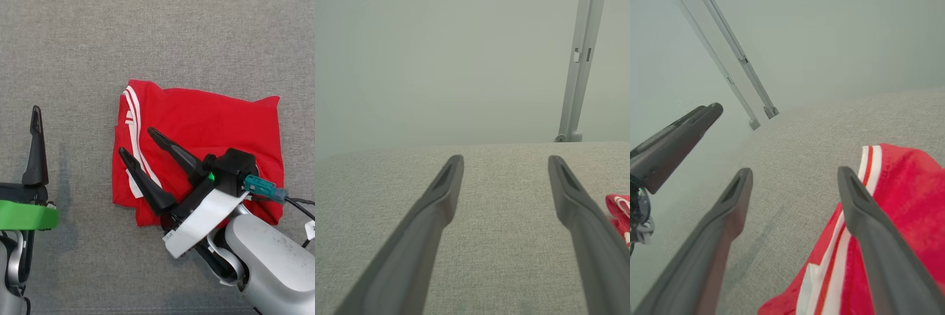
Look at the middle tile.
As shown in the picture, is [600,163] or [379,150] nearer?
[600,163]

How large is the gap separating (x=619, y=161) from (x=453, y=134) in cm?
49.2

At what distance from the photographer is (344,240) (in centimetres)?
23.2

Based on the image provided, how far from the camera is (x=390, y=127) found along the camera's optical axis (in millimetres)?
697

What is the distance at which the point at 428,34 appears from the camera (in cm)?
55.2

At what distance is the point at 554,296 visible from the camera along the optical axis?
163mm

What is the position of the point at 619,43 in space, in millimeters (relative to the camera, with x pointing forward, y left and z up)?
(533, -408, 319)

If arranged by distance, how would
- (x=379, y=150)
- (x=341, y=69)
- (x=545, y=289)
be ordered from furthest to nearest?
(x=341, y=69) → (x=379, y=150) → (x=545, y=289)

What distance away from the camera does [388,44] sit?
571 mm

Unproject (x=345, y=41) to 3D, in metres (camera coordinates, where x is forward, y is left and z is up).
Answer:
(0.573, 0.326, 0.302)

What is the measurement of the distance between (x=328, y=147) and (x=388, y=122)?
0.778 ft

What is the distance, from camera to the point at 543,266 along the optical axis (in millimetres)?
183

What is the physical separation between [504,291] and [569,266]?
6.1 centimetres

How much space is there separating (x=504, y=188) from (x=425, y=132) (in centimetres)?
48.3

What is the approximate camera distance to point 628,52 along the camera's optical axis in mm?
542

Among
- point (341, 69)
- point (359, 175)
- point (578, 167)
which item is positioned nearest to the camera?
point (578, 167)

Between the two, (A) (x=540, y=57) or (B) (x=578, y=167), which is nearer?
(B) (x=578, y=167)

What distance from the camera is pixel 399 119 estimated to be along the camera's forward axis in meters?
0.682

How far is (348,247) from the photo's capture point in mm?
223

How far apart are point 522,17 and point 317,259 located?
1.985 feet

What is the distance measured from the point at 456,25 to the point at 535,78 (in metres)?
0.254

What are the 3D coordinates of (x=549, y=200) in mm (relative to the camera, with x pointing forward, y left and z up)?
(245, -91, -51)

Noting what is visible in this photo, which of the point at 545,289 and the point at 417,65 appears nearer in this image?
the point at 545,289
